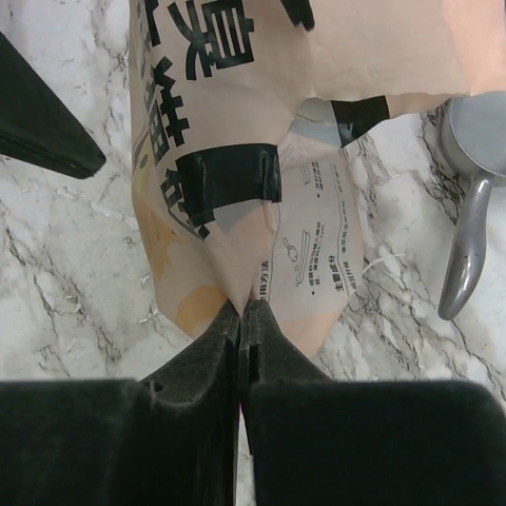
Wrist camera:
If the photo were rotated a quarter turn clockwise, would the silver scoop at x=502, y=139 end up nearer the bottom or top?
bottom
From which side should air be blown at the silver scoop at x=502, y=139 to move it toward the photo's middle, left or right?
right
